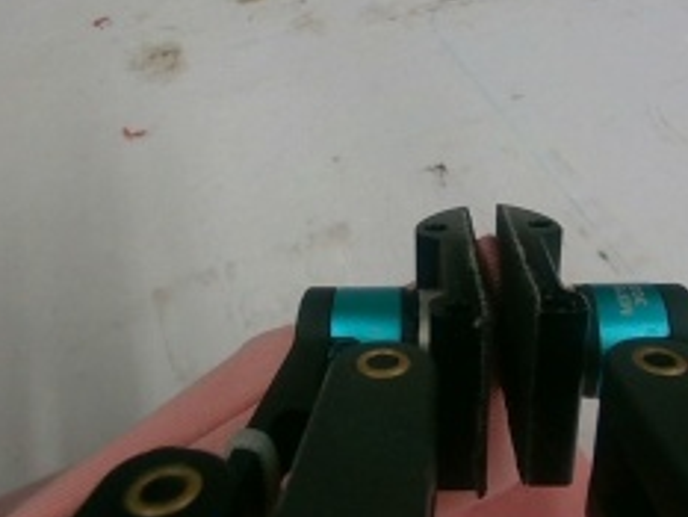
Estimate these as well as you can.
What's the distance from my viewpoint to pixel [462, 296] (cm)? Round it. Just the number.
9
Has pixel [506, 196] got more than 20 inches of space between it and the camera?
no
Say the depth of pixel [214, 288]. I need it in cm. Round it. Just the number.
24
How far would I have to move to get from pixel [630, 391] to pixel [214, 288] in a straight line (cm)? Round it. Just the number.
19
